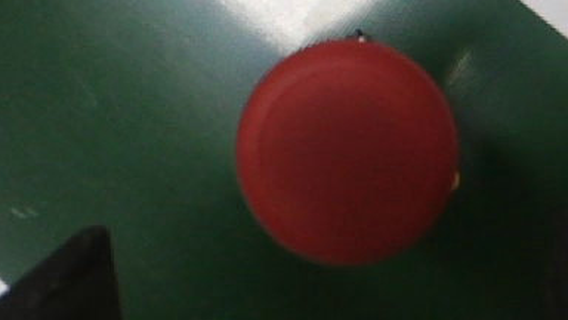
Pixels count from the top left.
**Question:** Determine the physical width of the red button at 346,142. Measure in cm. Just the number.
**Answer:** 4.3

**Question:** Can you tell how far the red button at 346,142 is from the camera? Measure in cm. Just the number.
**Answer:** 13.7

